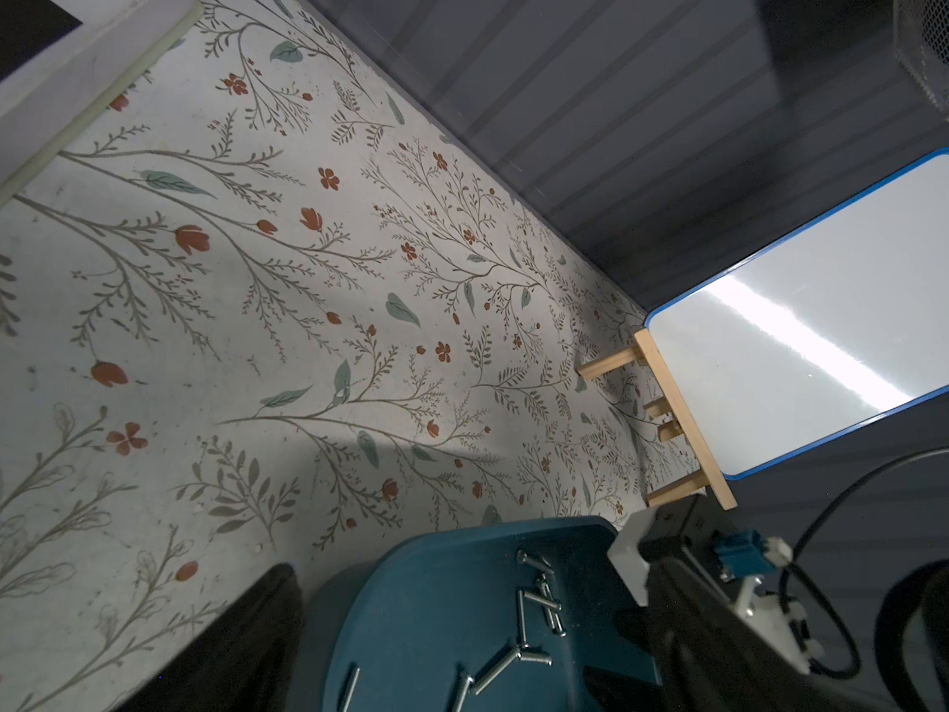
how far till the fingertips are even with the small wooden easel
(in m) Leave out the unit. 0.279
Estimate how far the small wooden easel sits to the left or right of the gripper tips. (in m) Leave out the unit. Use signs: + is right. 0.267
